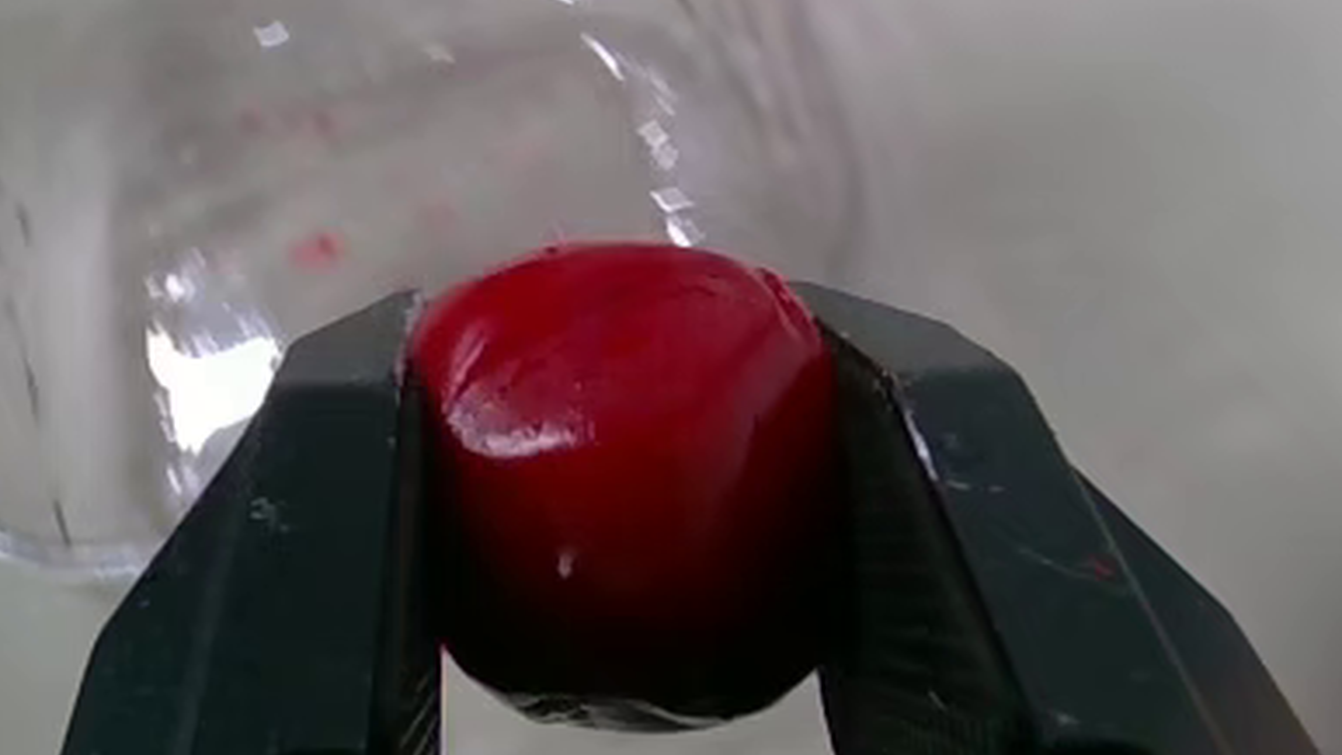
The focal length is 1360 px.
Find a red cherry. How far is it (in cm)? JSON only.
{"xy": [634, 443], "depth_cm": 7.4}
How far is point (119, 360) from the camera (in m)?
0.283
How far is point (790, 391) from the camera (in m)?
0.078
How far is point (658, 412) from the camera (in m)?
0.075
